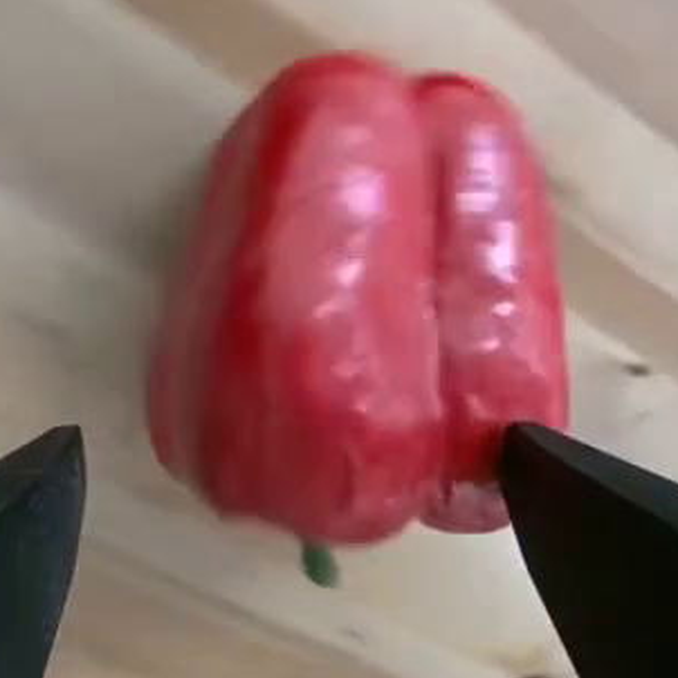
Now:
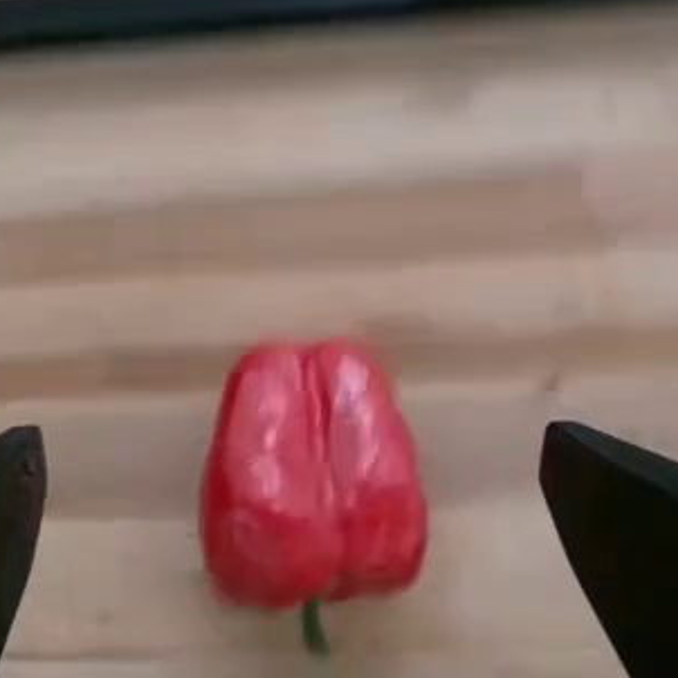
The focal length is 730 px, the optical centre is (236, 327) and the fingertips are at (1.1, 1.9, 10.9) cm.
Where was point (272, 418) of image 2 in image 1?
[359, 224]
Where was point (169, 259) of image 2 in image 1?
out of view
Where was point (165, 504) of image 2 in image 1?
[58, 198]
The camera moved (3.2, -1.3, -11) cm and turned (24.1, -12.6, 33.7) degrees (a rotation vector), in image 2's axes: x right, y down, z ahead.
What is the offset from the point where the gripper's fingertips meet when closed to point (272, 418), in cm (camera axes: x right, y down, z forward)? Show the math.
Match in image 1: (359, 224)
Lens distortion: small
Without the rotation = (359, 224) rotated by (-24.1, 12.6, -33.7) degrees = (535, 418)
Shift in x = 535 - 272 = 263 px
Pixels from centre = 535 - 236 = 299 px
Depth = (focal length · move right - pixels from centre · move ahead) / shift = (730 · 3.2 - 299 · (-11)) / 263 = (2336 - (-3289)) / 263 = 5625 / 263 = 21.4 cm
Right of the camera = (x - centre x) · depth / focal length = (272 - 236) · 21.4 / 730 = 1.1 cm
Down from the camera = (y - centre y) · depth / focal length = (418 - 327) · 21.4 / 730 = 2.7 cm
From the fingertips = (right, down, depth) - fingertips = (1.1, 2.7, 21.4) - (1.1, 1.9, 10.9) = (0.0, 0.8, 10.5) cm
Between the fingers? no
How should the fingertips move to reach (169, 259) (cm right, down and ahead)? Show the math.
Match in image 1: out of view, so can't triangulate
Depth ≈ 28.4 cm
Right of the camera = (x - centre x) · depth / focal length = (169 - 236) · 28.4 / 730 = -2.6 cm
Down from the camera = (y - centre y) · depth / focal length = (259 - 327) · 28.4 / 730 = -2.6 cm
From the fingertips = (right, down, depth) - fingertips = (-2.6, -2.6, 28.4) - (1.1, 1.9, 10.9) = (-3.7, -4.5, 17.5) cm
Between the fingers? no
